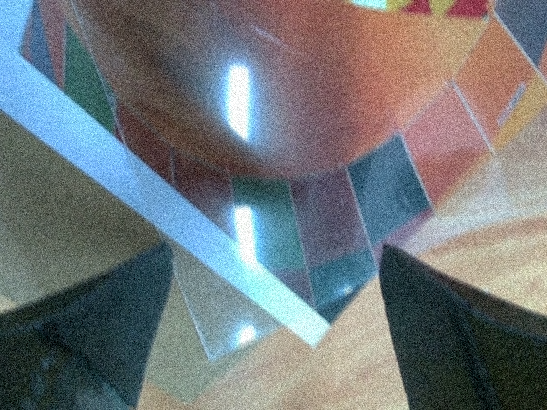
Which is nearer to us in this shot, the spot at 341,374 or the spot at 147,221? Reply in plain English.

The closer one is the spot at 147,221.

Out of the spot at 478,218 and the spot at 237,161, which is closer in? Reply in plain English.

The spot at 237,161 is the nearer one.

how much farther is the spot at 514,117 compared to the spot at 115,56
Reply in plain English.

It's 9.8 cm farther away.

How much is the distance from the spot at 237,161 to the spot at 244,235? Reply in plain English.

About 3.5 cm, straight-line.

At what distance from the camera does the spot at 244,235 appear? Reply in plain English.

It's about 16.6 cm away.

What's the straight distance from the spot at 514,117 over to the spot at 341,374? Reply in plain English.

19.7 cm or so.

